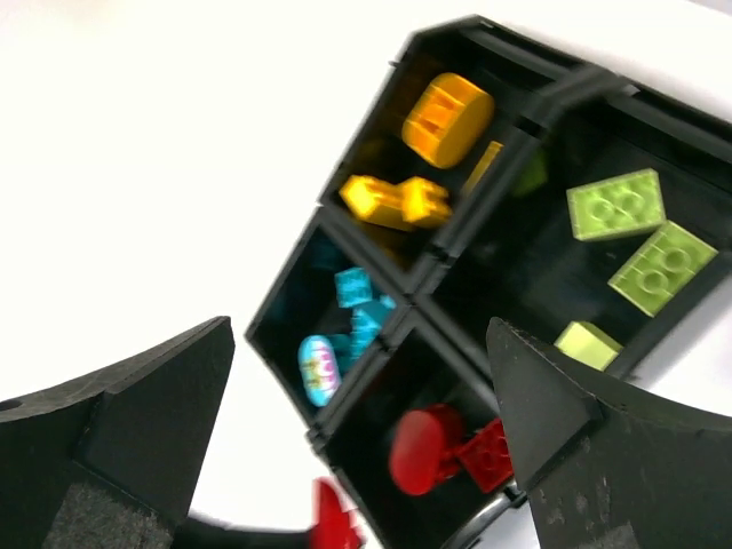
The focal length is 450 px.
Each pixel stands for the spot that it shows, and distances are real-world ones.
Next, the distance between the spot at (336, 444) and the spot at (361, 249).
5.8 inches

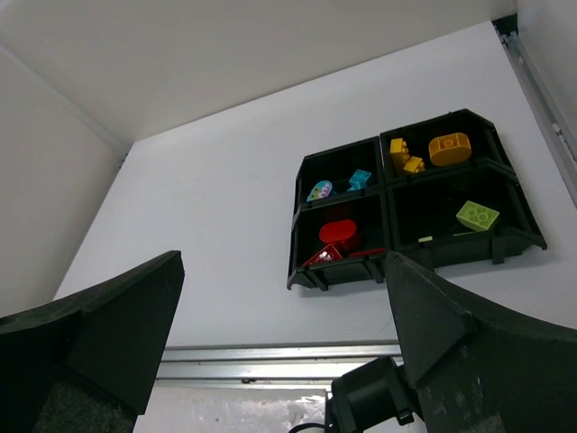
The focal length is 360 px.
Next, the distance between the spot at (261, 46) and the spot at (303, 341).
28.4 inches

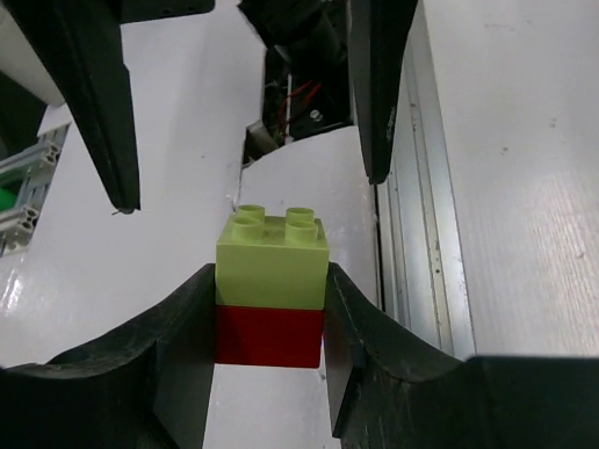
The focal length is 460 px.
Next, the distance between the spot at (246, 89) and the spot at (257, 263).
19.0 inches

